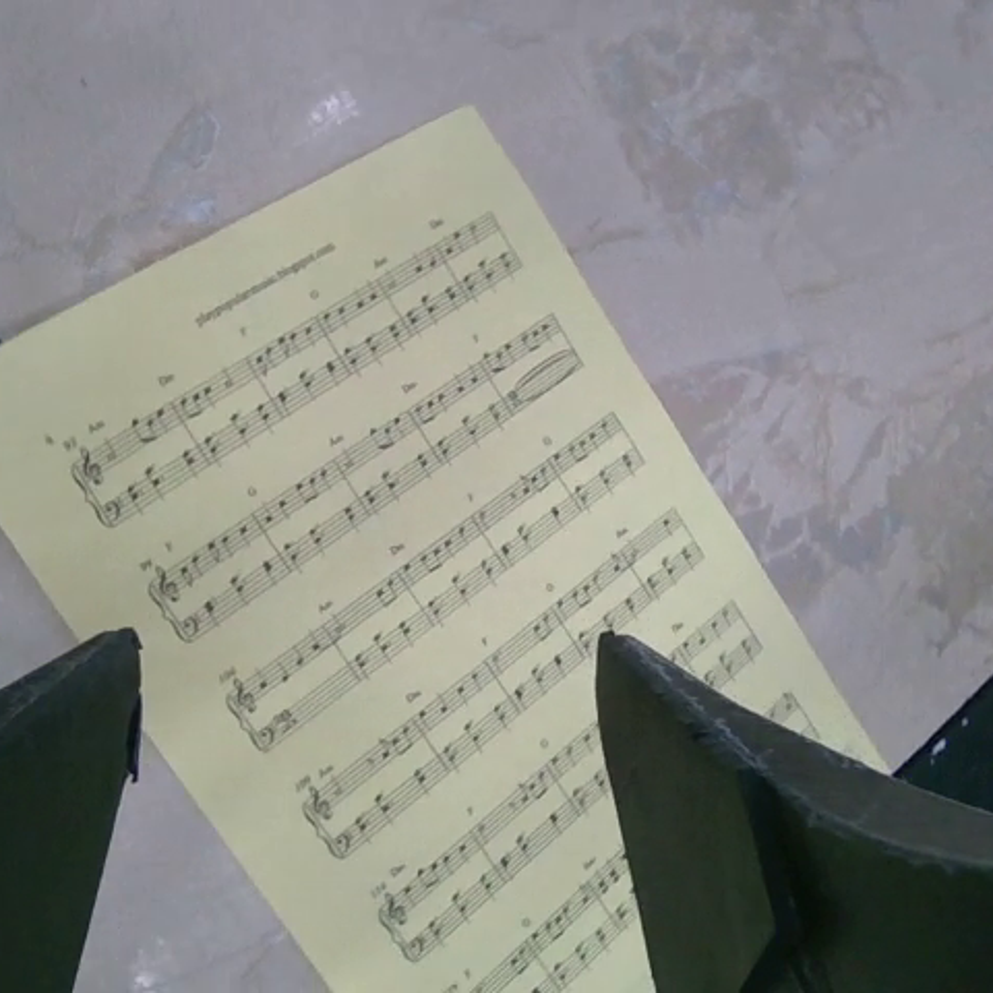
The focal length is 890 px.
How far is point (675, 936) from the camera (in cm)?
10.6
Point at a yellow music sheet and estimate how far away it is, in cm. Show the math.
Position in the image: (323, 456)
Edge pixels: (169, 759), (681, 443)
Size in pixels = √((681 − 169)² + (759 − 443)²) = 602 px
Physical size ≈ 20.8 cm
Distance = focal length × physical size ÷ size in pixels = 890 × 20.8 ÷ 602 = 30.8 cm
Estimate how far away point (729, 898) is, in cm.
8.9
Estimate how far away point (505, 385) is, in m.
0.311
